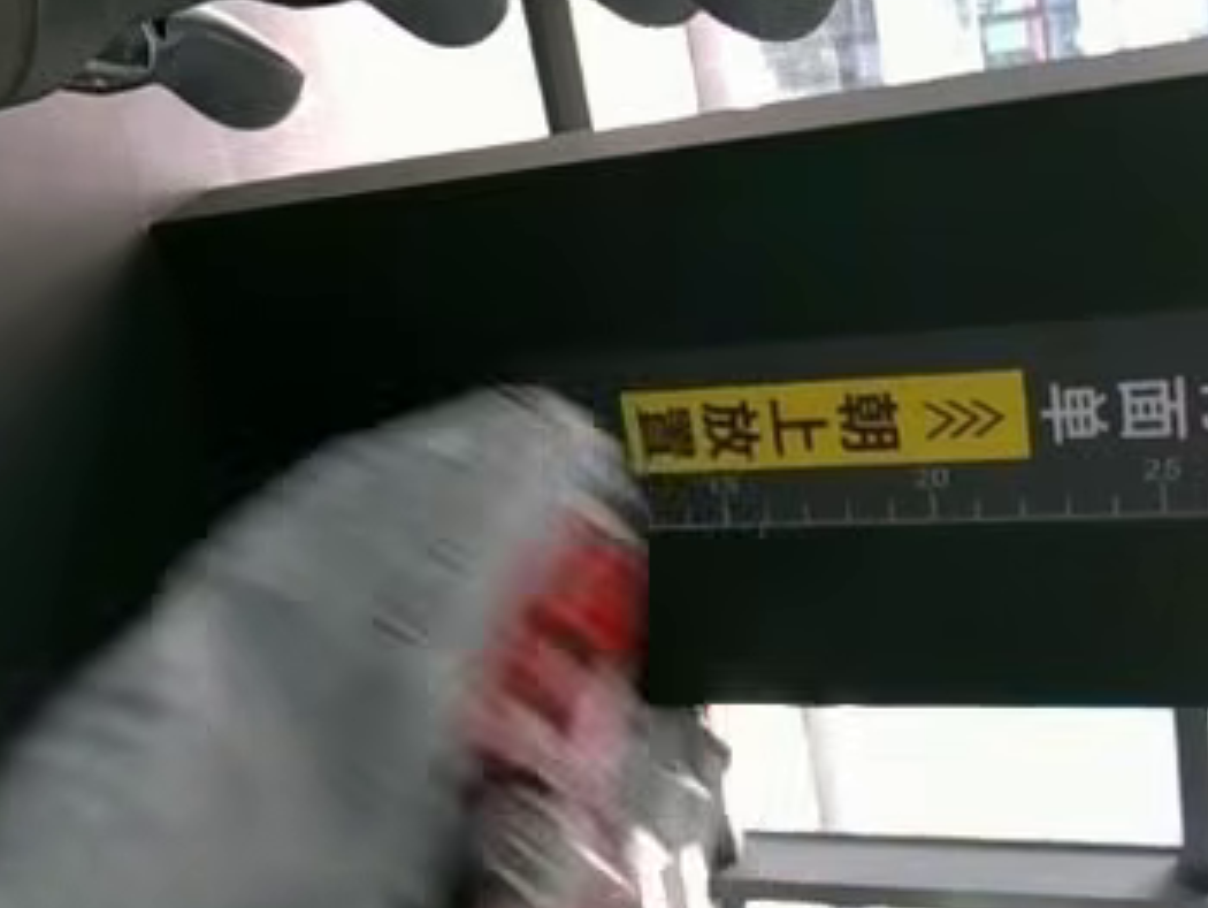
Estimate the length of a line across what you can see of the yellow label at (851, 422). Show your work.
Physical size ≈ 9.1 cm
Edge pixels: (627, 434), (1030, 414)
Size in pixels = sqrt((1030 - 627)^2 + (434 - 414)^2) = 403 px
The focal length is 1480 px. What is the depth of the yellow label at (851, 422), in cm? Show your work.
Depth = focal length * physical size / size in pixels = 1480 * 9.1 / 403 = 33.4 cm
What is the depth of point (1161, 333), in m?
0.30
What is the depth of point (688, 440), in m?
0.35
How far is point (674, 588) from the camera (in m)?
0.37
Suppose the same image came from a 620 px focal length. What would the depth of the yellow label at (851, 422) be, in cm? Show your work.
Depth = focal length * physical size / size in pixels = 620 * 9.1 / 403 = 14.0 cm
